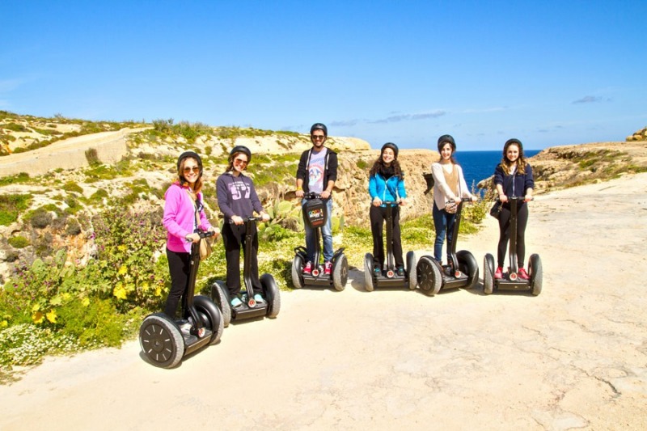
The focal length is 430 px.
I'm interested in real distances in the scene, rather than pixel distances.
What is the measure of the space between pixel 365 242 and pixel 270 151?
7448mm

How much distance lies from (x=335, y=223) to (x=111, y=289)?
5.99 m

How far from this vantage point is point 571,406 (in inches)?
144

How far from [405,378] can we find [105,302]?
378 centimetres

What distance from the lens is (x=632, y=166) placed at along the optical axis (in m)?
22.0

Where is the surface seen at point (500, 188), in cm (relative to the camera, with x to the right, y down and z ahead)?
(259, -39, 636)

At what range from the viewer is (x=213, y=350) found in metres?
4.96

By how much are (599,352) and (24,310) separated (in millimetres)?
6502

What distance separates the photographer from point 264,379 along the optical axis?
4266mm

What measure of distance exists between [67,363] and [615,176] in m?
23.1

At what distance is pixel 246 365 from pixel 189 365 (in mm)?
614

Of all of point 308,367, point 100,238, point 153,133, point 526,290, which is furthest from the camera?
point 153,133

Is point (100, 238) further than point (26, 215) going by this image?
No

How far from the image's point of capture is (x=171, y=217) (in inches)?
186

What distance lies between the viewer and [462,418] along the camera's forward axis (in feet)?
11.7

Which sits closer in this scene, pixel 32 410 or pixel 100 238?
pixel 32 410

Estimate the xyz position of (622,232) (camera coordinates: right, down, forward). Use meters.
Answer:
(6.94, 0.39, 10.07)

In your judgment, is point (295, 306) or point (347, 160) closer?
point (295, 306)

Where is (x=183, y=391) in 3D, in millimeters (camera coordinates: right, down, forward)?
(-1315, 1662, 4090)

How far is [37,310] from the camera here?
495cm

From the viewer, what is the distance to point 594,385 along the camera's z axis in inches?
156

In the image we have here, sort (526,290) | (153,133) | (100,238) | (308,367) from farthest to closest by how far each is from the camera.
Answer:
1. (153,133)
2. (526,290)
3. (100,238)
4. (308,367)

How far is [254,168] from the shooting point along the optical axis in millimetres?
11914
